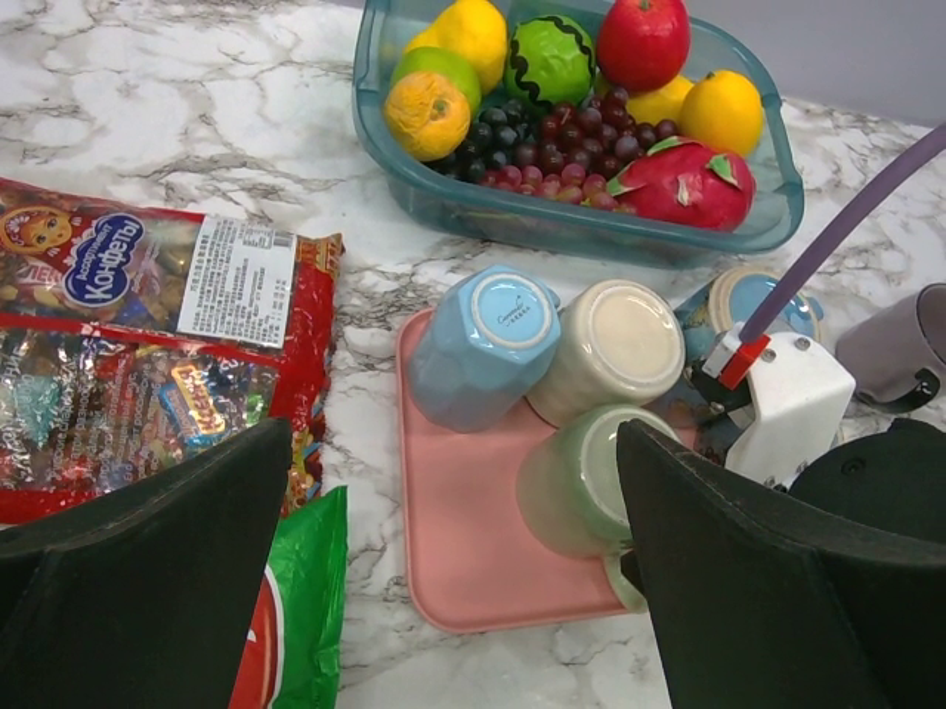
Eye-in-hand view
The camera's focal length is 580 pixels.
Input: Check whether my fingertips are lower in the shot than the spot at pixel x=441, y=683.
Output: no
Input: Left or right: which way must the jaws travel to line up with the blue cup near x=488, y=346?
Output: right
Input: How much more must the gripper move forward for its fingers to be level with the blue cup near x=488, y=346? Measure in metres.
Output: 0.126 metres
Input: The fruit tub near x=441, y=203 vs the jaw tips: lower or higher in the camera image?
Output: higher
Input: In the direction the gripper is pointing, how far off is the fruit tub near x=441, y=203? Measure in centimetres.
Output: 27.7 centimetres
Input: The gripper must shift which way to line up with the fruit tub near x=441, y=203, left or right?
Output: left
